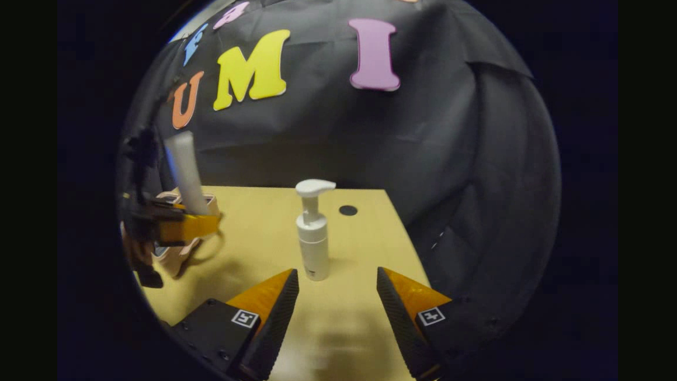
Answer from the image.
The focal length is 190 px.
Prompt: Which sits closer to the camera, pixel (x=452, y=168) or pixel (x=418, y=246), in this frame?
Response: pixel (x=452, y=168)

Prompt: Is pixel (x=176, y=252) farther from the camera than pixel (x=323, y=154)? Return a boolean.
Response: false

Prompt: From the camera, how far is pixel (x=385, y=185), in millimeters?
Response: 745 millimetres

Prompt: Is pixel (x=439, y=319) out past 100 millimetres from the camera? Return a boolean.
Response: false

